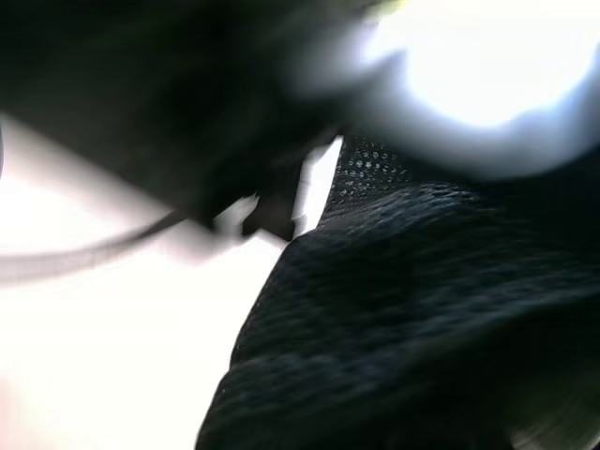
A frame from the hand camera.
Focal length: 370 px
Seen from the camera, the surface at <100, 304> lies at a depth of 13.7 centimeters.
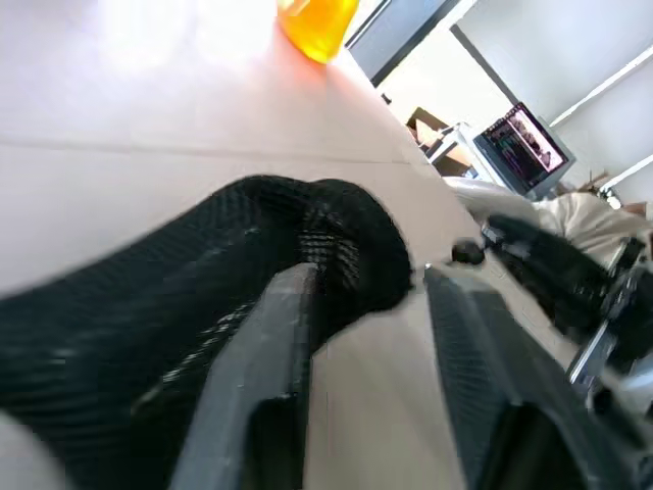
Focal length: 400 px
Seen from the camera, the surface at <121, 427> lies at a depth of 7.9 centimeters.
